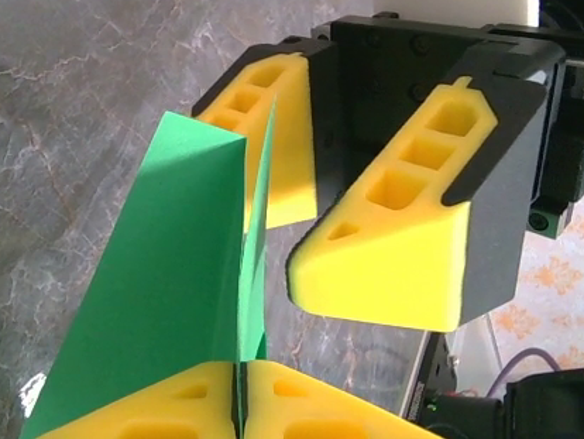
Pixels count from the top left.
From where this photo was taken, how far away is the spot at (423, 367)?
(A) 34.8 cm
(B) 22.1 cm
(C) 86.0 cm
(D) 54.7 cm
D
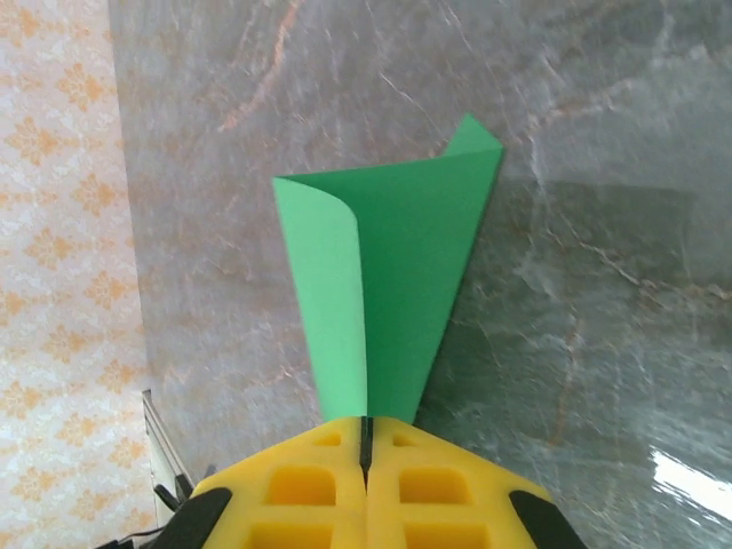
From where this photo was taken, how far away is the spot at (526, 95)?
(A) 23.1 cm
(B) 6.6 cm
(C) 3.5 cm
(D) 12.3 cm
D
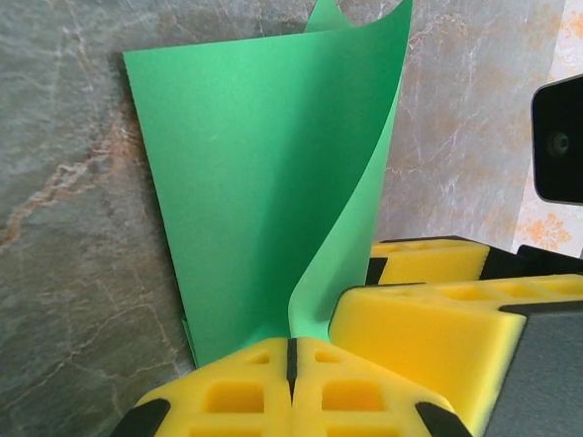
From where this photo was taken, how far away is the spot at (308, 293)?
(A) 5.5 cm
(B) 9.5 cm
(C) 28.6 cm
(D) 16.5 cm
B
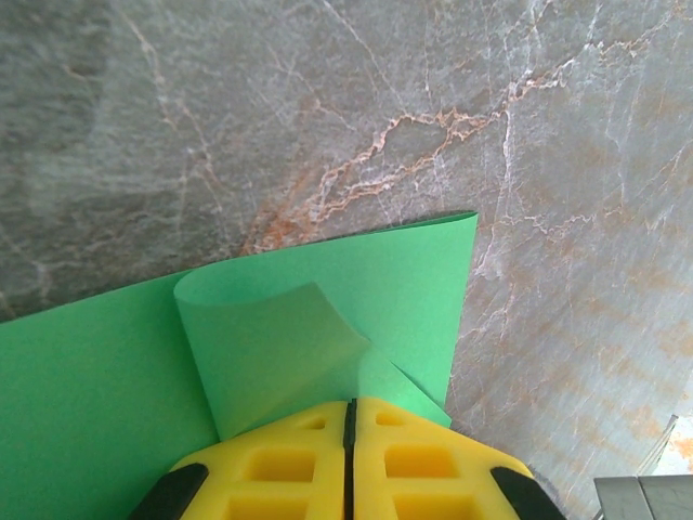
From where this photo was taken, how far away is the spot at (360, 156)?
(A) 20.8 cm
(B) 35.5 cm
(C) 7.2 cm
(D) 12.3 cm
C
